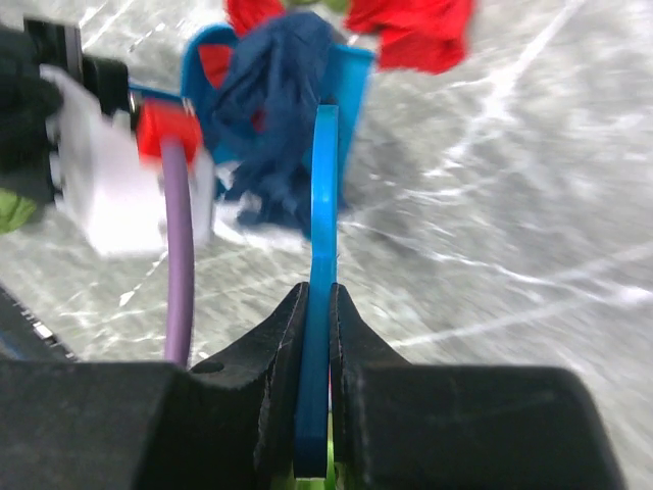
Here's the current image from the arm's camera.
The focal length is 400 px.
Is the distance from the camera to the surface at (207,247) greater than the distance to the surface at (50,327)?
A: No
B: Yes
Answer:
A
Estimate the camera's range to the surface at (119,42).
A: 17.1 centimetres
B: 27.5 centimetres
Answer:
B
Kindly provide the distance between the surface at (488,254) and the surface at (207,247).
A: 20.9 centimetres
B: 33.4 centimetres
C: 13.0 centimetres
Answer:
A
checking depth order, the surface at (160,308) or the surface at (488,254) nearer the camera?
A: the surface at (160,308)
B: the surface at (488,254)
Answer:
B
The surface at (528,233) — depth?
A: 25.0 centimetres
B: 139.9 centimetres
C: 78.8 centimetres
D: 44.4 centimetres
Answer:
A
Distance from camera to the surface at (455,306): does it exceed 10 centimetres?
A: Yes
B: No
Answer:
A
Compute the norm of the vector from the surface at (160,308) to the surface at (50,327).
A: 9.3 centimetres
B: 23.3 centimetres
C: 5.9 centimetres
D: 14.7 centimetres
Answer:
D
